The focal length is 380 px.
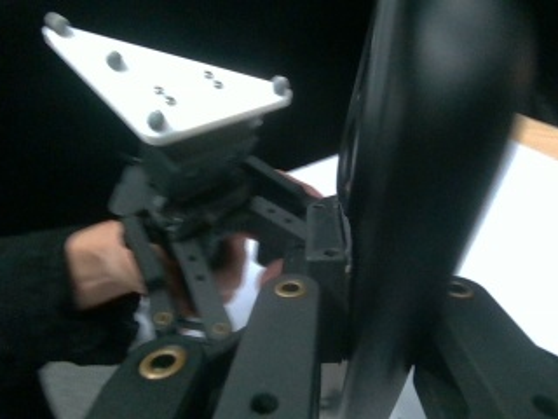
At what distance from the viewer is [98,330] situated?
0.973 ft

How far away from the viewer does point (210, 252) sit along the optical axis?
19.5 centimetres

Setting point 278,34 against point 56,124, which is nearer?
point 56,124

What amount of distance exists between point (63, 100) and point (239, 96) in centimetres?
73.1

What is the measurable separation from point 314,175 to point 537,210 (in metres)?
0.281

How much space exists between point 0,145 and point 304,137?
67.9 centimetres

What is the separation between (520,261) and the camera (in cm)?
31.9

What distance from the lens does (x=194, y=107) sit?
0.149 metres

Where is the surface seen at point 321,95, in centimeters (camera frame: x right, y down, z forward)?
(12.2, -32.1, 105.8)

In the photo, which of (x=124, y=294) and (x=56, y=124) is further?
(x=56, y=124)

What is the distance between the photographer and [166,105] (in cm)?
14.8

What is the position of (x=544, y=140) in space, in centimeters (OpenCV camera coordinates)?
(36.5, -9.5, 48.6)

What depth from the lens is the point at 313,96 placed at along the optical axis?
1046mm

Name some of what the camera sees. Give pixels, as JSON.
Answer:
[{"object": "case", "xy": [433, 131]}]

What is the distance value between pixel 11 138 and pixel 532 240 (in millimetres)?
846

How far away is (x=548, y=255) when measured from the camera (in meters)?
0.315

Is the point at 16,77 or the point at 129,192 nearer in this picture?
the point at 129,192

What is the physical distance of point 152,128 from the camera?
0.140 metres
